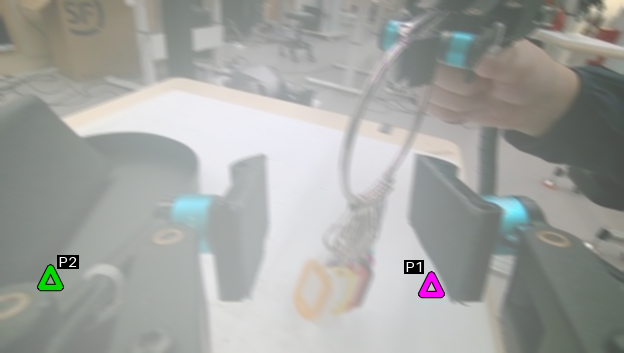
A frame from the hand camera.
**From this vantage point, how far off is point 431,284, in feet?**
0.9 ft

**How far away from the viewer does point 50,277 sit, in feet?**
0.8 ft

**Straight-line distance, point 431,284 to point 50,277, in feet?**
1.0 ft

